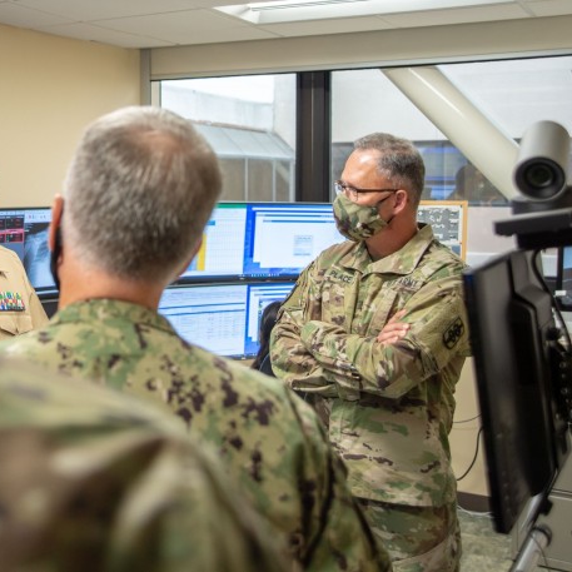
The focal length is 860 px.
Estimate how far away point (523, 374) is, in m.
1.200
